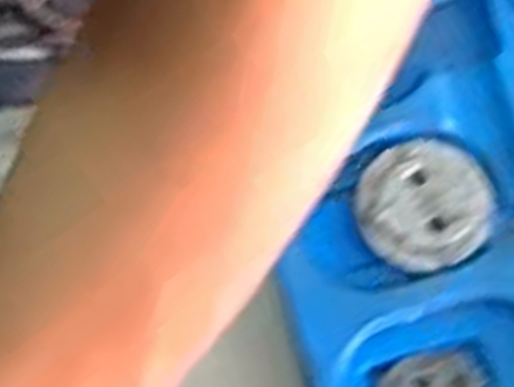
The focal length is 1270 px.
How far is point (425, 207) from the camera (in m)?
0.470
